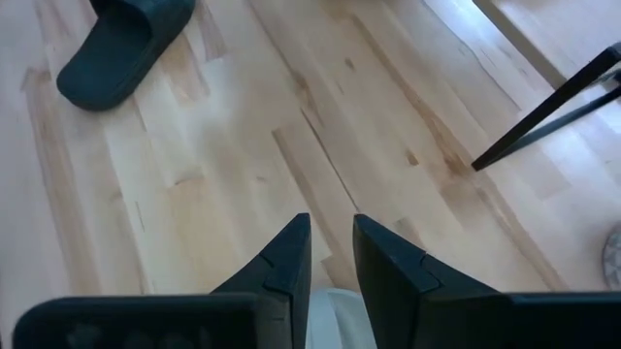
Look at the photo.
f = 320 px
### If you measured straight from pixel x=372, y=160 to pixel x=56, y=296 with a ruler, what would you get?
approx. 35.4 cm

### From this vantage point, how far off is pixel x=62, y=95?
approx. 39.9 cm

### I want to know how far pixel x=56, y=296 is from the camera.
approx. 31.4 cm

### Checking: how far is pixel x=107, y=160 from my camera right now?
approx. 36.6 cm

